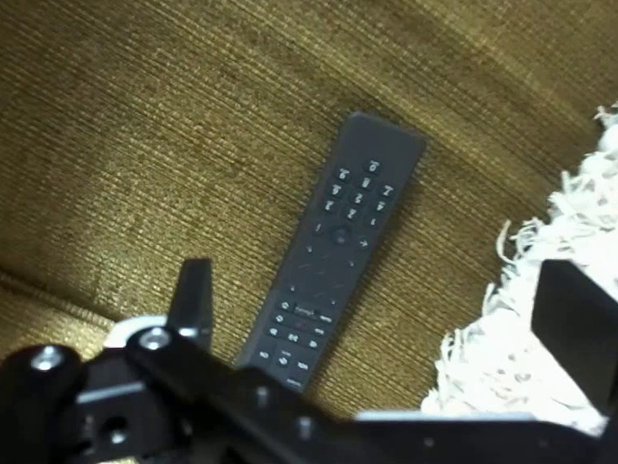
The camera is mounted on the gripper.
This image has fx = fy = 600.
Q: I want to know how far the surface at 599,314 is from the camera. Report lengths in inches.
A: 5.4 inches
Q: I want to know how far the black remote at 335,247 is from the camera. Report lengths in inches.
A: 13.5 inches
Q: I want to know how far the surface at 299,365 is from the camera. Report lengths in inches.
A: 14.4 inches
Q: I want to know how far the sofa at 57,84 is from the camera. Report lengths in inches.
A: 11.9 inches
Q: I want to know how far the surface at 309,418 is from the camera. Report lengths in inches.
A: 3.5 inches
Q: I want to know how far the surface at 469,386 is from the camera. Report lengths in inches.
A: 13.2 inches
